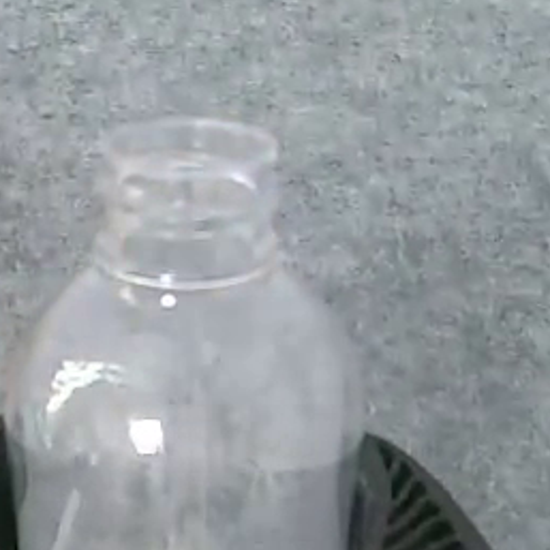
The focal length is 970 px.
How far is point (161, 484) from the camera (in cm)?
12.3
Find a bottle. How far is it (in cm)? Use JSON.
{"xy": [185, 403], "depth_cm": 12.3}
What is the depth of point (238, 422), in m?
0.122
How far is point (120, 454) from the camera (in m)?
0.123
